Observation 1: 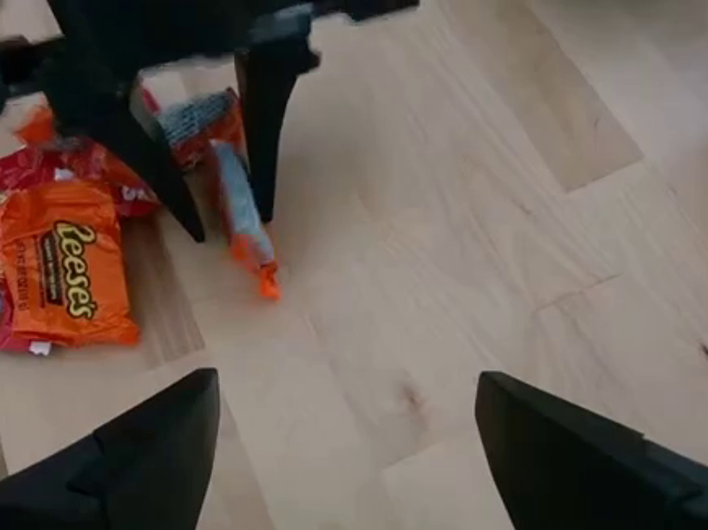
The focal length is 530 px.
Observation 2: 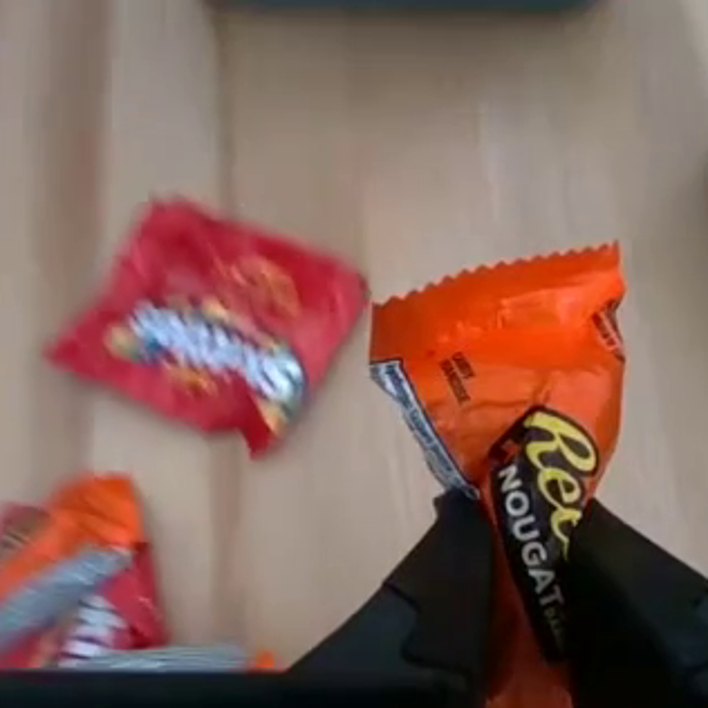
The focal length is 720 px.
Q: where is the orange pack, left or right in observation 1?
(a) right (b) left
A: b
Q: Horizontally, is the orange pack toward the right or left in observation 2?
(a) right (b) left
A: a
